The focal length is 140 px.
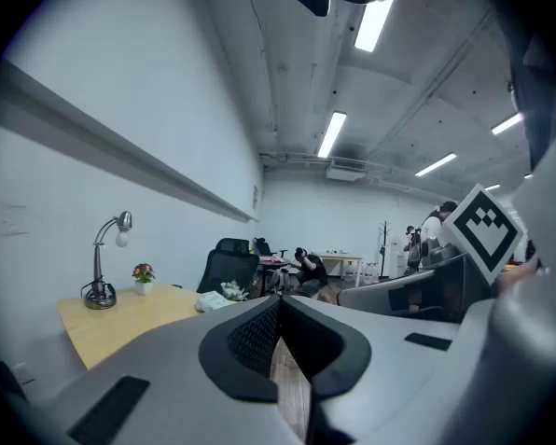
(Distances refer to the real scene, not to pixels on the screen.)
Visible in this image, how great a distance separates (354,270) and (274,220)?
2.629m

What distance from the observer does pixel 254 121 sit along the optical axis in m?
2.323

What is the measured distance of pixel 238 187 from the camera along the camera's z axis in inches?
87.36

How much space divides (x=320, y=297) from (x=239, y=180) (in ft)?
8.614

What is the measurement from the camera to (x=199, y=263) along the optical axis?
4.803 ft

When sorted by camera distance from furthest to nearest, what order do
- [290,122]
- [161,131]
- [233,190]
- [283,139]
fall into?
[283,139], [290,122], [233,190], [161,131]

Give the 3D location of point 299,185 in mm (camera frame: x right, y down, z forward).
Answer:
(645, -1104, 4034)

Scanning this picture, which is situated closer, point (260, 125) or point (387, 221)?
point (260, 125)

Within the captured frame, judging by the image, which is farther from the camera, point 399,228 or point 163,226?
point 399,228

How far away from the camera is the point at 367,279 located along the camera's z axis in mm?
3271

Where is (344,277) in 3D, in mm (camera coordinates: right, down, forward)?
(1846, 1525, 3517)

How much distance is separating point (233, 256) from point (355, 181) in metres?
4.226

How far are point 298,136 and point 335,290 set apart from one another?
11.525 feet

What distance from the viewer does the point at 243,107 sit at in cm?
199.1

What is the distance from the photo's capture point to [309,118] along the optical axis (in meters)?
2.279

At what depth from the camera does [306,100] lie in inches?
73.71

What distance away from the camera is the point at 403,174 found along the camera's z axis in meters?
3.341

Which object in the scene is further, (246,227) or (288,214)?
(288,214)

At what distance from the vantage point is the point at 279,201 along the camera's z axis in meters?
4.002

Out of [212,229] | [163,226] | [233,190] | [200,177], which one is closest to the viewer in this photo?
[163,226]

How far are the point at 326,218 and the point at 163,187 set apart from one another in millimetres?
3753

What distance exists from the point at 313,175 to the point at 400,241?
3.335m

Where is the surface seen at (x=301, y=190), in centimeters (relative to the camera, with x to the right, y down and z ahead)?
(69.3, -93.0, 401.1)
